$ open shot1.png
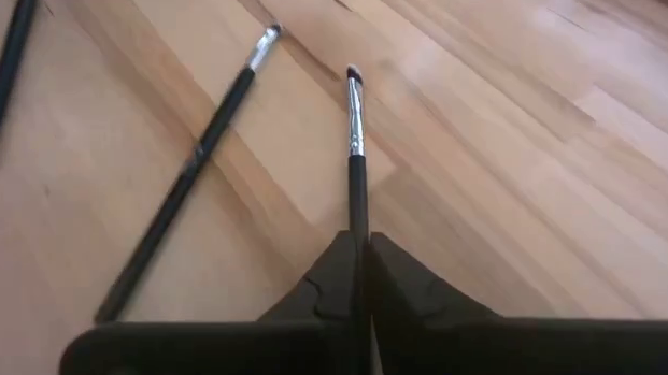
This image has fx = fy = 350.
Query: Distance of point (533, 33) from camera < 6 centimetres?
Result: No.
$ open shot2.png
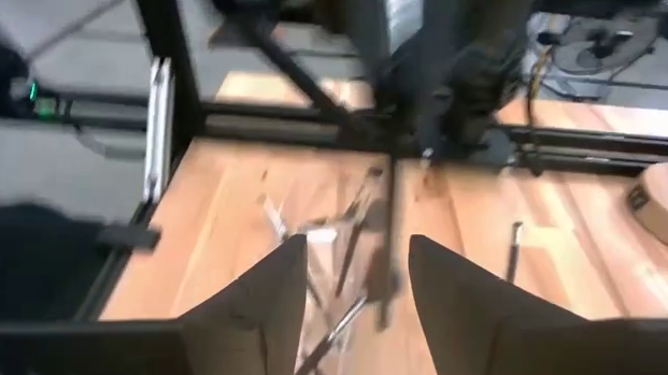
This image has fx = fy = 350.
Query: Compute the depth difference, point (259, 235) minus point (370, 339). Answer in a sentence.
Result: The depth of point (259, 235) minus the depth of point (370, 339) comes out to 6.5 centimetres.
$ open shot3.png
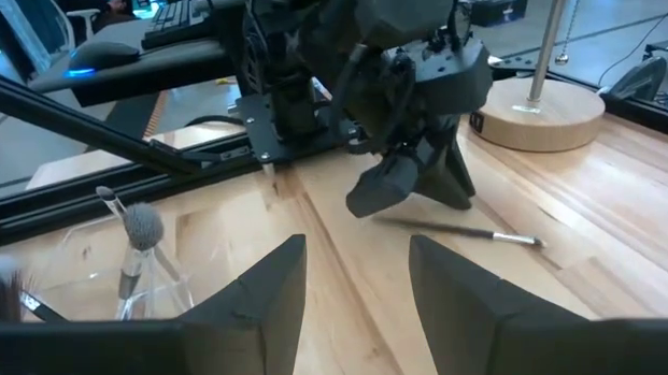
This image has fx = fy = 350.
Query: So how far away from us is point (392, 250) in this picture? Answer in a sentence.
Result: Seen from the camera, point (392, 250) lies at a depth of 29.6 centimetres.
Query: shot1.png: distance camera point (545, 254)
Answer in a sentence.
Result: From the lens, point (545, 254) is about 9.3 centimetres away.
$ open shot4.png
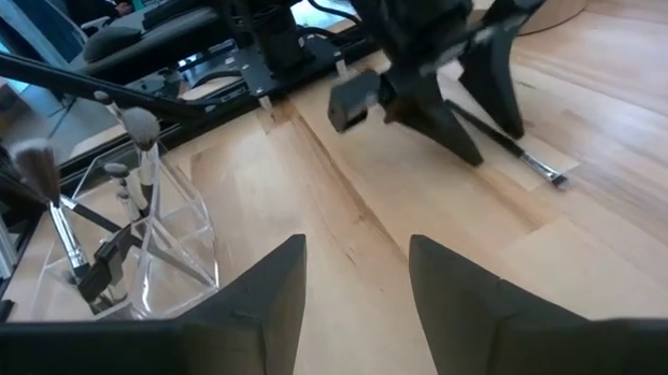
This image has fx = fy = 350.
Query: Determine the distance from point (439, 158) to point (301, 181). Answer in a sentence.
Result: Point (439, 158) and point (301, 181) are 11.9 centimetres apart.
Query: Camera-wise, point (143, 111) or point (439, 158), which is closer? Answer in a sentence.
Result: In this photo, of point (143, 111) and point (439, 158), the one closer to the camera is point (143, 111).
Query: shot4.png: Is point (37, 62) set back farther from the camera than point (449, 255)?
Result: Yes.
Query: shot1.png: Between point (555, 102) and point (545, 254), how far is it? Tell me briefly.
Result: Straight-line distance, point (545, 254) to point (555, 102): 5.7 centimetres.
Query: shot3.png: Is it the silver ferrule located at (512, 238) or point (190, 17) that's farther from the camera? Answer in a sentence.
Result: Of the silver ferrule located at (512, 238) and point (190, 17), the more distant from the viewpoint is point (190, 17).
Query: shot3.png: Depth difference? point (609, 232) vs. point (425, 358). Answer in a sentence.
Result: The difference in camera distance, point (609, 232) minus point (425, 358), is 6.4 centimetres.
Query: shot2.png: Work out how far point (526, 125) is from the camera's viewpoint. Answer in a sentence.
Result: Point (526, 125) lies at roughly 50.5 centimetres from the camera.
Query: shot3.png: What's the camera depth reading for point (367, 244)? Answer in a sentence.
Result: Point (367, 244) has a depth from the camera of 30.6 centimetres.
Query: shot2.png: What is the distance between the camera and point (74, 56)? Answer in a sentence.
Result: The photo places point (74, 56) at a depth of 222.2 centimetres.
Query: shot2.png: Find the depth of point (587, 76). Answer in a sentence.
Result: The scene depth at point (587, 76) is 234.0 centimetres.
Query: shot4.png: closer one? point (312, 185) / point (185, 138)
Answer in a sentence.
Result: Checking point (312, 185) against point (185, 138), the one with less depth is point (312, 185).
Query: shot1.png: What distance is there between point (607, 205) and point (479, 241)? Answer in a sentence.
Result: The direct distance between point (607, 205) and point (479, 241) works out to 4.2 centimetres.
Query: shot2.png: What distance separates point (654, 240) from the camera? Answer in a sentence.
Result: By my estimate, point (654, 240) is 39.6 centimetres from the camera.
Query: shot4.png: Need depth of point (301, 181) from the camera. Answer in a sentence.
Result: The distance between the camera and point (301, 181) comes out to 31.3 centimetres.
